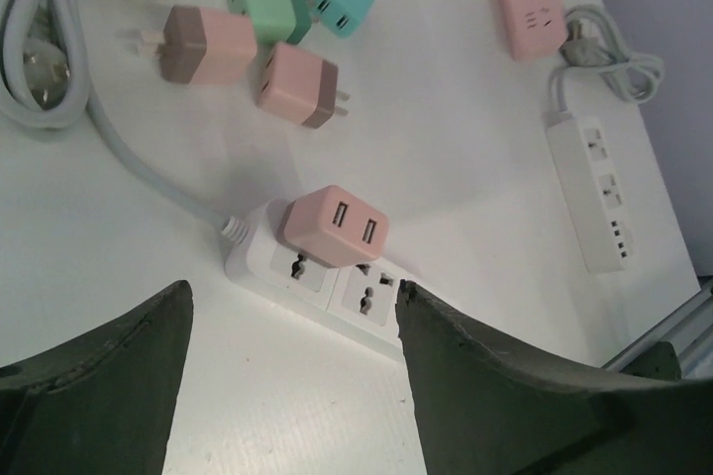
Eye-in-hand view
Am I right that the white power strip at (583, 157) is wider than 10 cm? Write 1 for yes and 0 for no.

0

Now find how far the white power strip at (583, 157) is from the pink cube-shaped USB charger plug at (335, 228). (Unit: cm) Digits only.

35.0

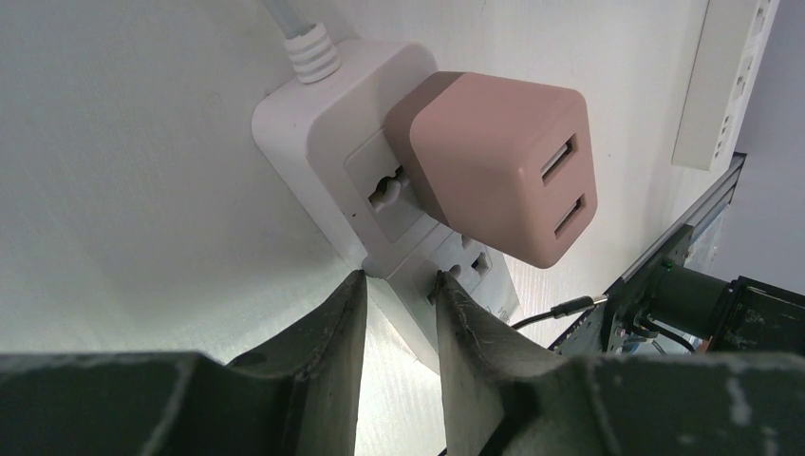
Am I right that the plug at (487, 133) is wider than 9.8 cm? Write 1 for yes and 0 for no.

0

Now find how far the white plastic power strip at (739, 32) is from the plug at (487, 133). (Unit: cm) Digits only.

35.7

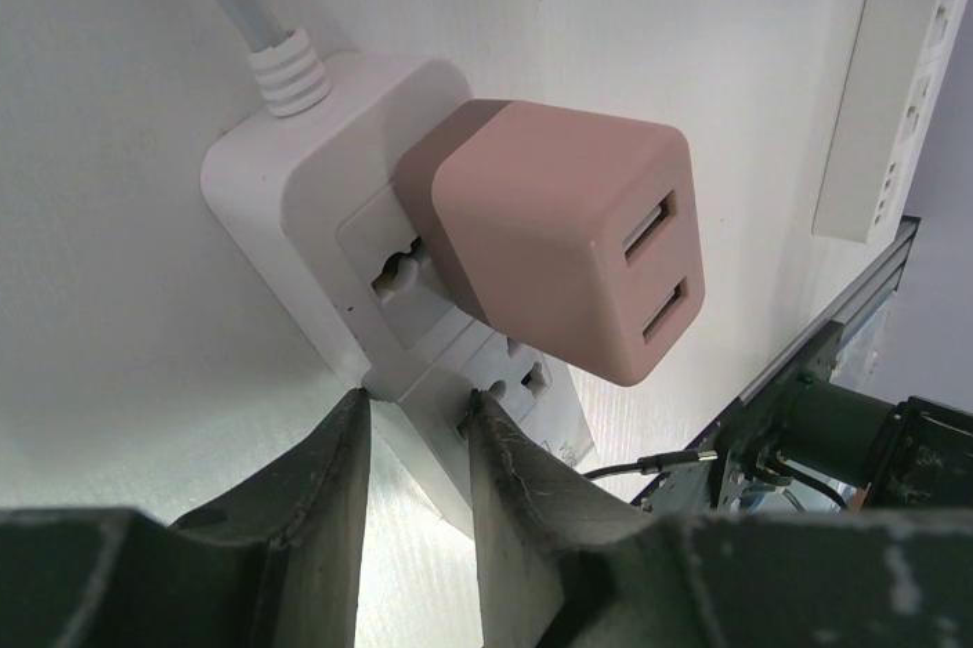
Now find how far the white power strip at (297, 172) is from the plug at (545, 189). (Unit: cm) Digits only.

3.9

